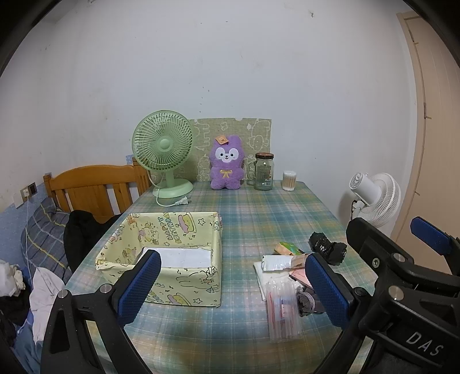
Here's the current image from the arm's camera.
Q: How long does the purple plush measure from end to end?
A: That's around 18.2 cm.
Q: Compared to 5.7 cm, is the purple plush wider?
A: Yes.
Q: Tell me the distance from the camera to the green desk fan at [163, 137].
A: Maybe 52.1 cm.
